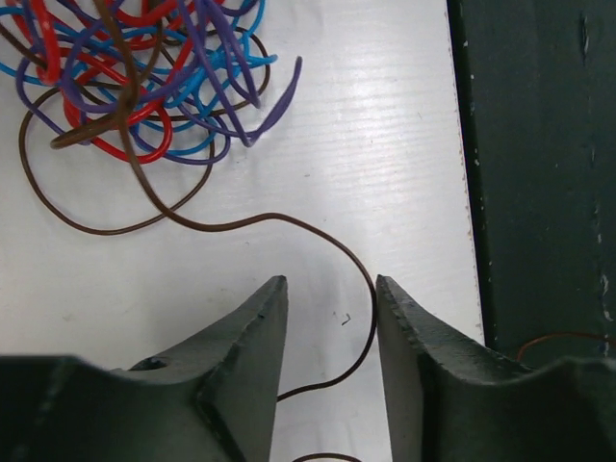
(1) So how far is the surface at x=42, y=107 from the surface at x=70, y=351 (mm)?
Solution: 95 millimetres.
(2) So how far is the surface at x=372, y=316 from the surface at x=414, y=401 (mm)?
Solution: 112 millimetres.
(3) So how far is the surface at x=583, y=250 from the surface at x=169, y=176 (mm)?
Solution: 199 millimetres.
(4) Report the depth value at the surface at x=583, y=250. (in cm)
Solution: 19.9 centimetres.
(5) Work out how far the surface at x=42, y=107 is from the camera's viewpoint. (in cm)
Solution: 16.0 centimetres.
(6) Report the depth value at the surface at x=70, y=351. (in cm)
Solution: 17.1 centimetres.
